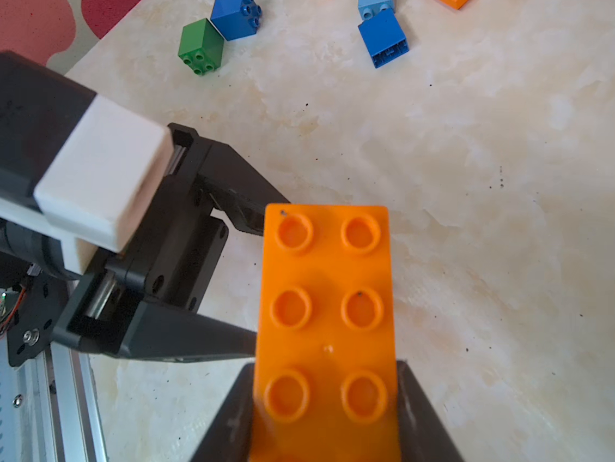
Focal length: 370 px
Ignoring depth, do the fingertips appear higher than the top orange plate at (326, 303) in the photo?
No.

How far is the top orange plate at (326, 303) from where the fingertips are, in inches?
Distance is 1.0 in.

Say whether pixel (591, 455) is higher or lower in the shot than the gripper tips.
In the shot, pixel (591, 455) appears lower than the gripper tips.

